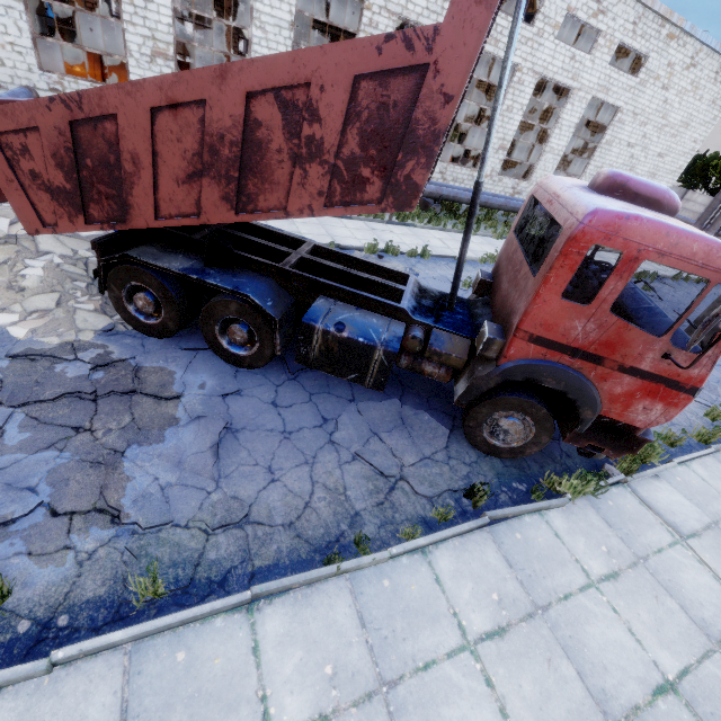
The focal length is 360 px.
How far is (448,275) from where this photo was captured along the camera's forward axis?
1180 cm

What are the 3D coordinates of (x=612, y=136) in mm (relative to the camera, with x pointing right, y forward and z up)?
(16752, 23984, 14878)

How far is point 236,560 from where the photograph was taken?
374 cm

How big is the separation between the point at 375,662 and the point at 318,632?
1.94ft

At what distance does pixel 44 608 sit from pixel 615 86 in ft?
105

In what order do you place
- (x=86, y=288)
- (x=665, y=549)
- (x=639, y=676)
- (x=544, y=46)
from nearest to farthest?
(x=639, y=676) < (x=665, y=549) < (x=86, y=288) < (x=544, y=46)

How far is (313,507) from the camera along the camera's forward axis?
4.40m

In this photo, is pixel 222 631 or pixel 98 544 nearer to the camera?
pixel 222 631

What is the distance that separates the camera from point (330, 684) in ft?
10.4

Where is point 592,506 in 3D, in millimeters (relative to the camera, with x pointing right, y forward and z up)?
(3517, 5477, -2216)

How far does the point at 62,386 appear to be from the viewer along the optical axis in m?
4.82

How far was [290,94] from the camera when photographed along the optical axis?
3.54 m

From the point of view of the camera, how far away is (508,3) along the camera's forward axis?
25.5 m

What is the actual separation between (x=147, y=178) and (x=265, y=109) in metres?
1.75

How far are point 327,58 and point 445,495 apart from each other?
5.15 meters

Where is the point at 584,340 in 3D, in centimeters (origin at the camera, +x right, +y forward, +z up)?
(265, 427, 23)

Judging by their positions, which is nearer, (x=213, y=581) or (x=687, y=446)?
(x=213, y=581)

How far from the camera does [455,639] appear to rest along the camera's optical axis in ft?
12.0

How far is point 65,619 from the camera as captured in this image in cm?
308

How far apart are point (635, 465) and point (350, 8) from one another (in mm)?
37784

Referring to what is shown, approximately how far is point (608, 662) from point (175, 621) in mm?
4401

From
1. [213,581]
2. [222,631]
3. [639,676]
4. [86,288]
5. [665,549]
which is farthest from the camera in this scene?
[86,288]

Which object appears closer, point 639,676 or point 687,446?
point 639,676
